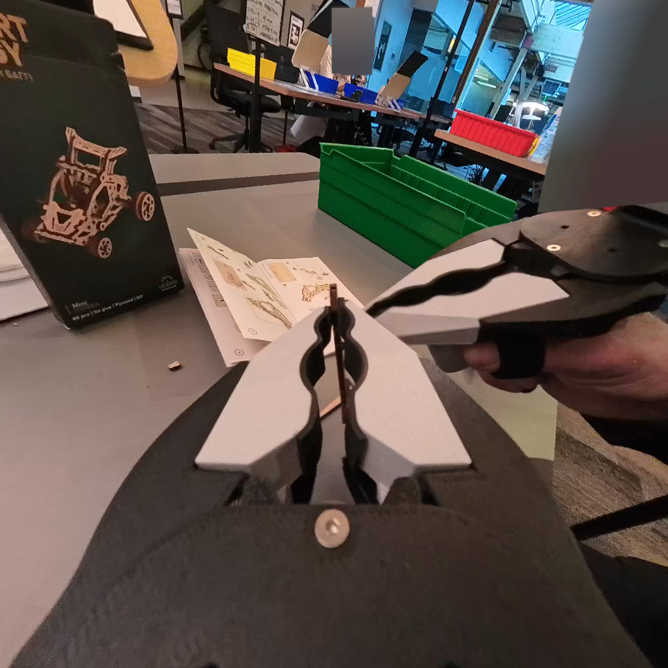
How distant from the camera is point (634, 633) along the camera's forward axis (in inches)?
6.54

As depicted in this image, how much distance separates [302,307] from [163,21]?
0.878 feet

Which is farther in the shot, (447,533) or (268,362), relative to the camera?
(268,362)

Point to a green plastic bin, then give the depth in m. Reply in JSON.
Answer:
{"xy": [415, 202], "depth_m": 0.386}

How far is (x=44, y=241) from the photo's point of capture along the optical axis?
7.25 inches

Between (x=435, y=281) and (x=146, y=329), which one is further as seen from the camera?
(x=146, y=329)

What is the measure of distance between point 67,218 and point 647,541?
162.2cm

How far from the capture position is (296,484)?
17.6cm

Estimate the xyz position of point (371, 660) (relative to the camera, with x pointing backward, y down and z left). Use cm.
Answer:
(-3.6, 4.3, -0.5)

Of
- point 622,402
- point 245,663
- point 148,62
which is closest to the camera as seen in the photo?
point 245,663

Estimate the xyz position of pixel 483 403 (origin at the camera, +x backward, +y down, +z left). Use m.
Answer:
(-0.263, 0.065, -0.140)

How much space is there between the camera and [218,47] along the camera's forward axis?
2.473 metres

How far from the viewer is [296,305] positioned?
0.300m

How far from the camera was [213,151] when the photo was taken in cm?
297.0

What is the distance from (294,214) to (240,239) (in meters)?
0.141

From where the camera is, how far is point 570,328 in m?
0.120

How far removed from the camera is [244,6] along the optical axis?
1.189m

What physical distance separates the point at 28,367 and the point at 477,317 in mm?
283

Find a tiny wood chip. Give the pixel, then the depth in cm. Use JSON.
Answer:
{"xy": [174, 365], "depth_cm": 21.3}
